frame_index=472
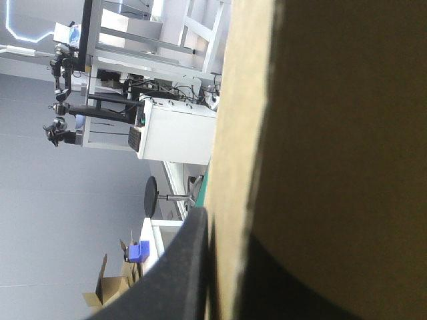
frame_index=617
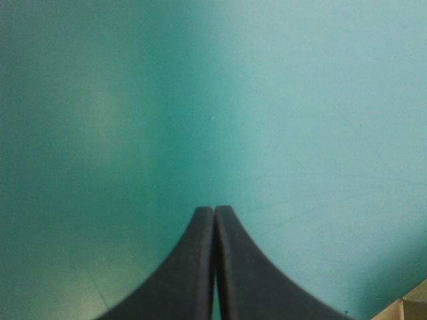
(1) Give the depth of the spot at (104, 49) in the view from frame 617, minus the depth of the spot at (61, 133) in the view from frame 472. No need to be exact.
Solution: -2.6 metres.
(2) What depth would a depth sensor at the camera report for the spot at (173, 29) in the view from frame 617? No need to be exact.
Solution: Approximately 0.4 metres.
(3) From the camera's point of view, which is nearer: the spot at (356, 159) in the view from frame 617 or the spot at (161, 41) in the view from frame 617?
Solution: The spot at (356, 159) in the view from frame 617.
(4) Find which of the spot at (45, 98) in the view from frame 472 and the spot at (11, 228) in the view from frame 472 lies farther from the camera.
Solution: The spot at (45, 98) in the view from frame 472.
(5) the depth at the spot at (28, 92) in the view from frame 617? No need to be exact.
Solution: Approximately 0.4 metres.
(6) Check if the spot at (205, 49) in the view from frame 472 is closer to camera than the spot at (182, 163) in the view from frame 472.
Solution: Yes.
